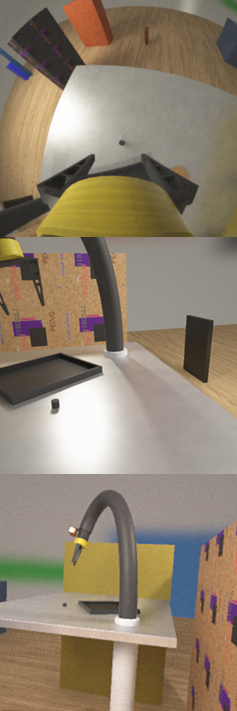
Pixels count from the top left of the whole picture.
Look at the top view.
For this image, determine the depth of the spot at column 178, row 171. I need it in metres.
About 0.28 m.
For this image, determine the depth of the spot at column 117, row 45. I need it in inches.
The depth is 64 in.
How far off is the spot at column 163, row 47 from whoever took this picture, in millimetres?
Around 1419 mm.
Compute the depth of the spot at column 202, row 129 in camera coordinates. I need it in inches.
That's 12 in.
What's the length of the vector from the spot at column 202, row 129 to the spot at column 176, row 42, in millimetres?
It's about 1966 mm.
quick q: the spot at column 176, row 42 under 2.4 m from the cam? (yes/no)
Yes
